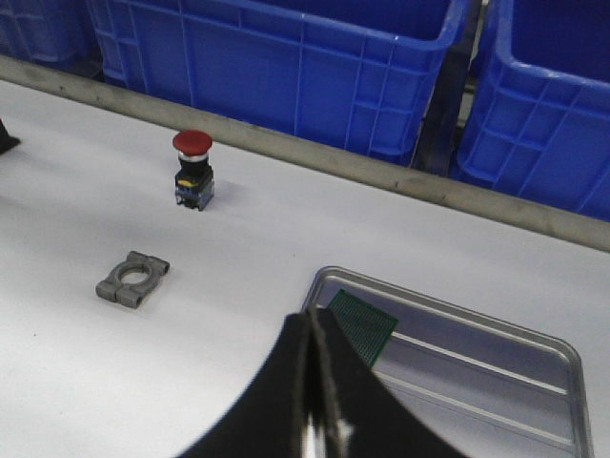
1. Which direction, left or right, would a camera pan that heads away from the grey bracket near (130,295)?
Right.
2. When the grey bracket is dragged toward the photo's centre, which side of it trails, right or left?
Left.
